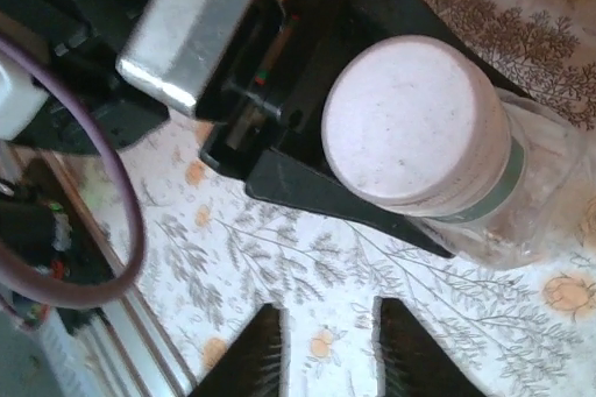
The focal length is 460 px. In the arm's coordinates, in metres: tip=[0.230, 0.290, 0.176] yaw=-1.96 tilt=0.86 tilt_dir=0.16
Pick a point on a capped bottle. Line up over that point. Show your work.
Capped bottle: pixel (413, 136)
Spot straight below the gripper: (496, 294)
Offset right in the image ≈ 0.020 m, after correcting for the viewing angle (in raw pixels, the point is left of the landing spot)
Offset up in the image ≈ 0.038 m
Image right, in the arm's axes = (cos(yaw), sin(yaw)) = (cos(-1.96), sin(-1.96)) = (-0.379, -0.925)
Image up, in the arm's axes = (-sin(yaw), cos(yaw)) = (0.925, -0.379)
Move = offset right × image right + offset up × image up = 0.020 × (-0.379, -0.925) + 0.038 × (0.925, -0.379) = (0.028, -0.033) m
Goal = tip + move = (0.230, 0.290) + (0.028, -0.033) = (0.258, 0.257) m
Distance to move = √(0.028² + (-0.033)²) = 0.043 m
Lined up before the move (within 0.02 m)? 0.043 ≥ 0.02, so no
